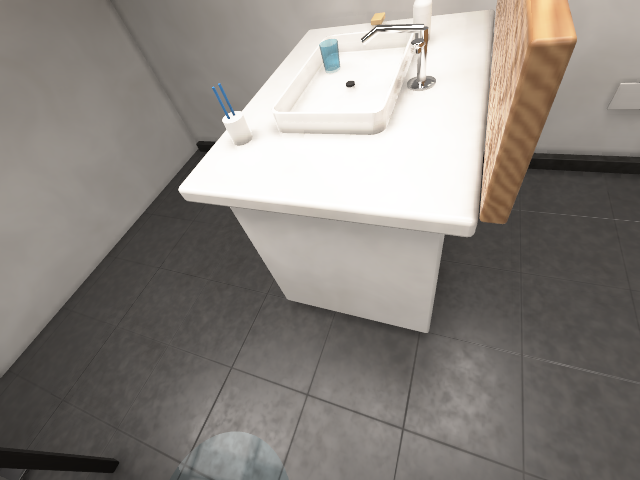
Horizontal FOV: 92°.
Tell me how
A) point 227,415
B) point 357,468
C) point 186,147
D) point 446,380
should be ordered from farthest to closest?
point 186,147
point 227,415
point 446,380
point 357,468

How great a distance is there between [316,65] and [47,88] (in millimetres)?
1593

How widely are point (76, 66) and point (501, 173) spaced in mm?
2364

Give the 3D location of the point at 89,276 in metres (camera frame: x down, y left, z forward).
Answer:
(0.243, 1.533, 2.068)

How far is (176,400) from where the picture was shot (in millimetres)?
1437

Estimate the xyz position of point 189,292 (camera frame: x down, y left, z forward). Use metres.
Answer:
(0.305, 0.759, 1.809)

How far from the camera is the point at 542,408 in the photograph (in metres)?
1.137

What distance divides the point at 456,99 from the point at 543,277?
1.000 meters

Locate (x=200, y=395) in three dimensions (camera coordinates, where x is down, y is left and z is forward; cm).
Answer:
(71.4, 54.9, 142.8)

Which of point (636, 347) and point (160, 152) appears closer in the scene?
point (636, 347)

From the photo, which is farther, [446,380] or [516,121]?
[446,380]

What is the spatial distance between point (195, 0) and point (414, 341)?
7.134 feet

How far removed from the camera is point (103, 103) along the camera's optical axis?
2.003 m

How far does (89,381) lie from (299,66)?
1.837m

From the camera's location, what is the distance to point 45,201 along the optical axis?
70.51 inches

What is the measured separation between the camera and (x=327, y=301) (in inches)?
56.64

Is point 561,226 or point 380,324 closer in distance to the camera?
point 380,324

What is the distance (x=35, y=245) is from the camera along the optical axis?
177.7 cm

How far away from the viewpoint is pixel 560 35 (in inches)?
14.57

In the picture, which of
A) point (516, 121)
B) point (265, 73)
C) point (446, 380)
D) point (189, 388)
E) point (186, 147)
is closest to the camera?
point (516, 121)

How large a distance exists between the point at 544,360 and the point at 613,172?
1201 mm

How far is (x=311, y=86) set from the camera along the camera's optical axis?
1.159m

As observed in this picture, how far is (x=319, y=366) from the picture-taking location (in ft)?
4.581
